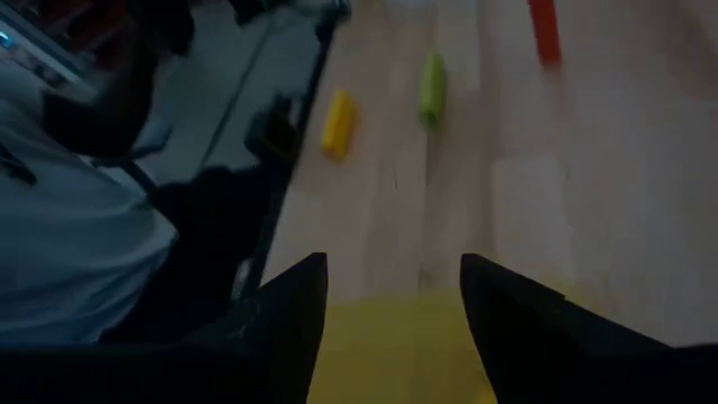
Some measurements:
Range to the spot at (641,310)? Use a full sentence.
Looking through the camera, the spot at (641,310) is about 180 mm away.
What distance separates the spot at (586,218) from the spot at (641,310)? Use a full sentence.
In the real scene, the spot at (586,218) and the spot at (641,310) are separated by 58 mm, point to point.
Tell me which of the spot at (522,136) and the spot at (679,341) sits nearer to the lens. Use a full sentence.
Of the two, the spot at (522,136) and the spot at (679,341), the one nearest the camera is the spot at (679,341).
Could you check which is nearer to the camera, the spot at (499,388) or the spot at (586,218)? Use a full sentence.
Weighing the spot at (499,388) against the spot at (586,218) for camera distance, the nearer is the spot at (499,388).
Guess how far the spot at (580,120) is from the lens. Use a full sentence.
The depth of the spot at (580,120) is 254 mm.
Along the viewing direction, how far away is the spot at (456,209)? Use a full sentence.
The range from the camera to the spot at (456,209) is 267 mm.
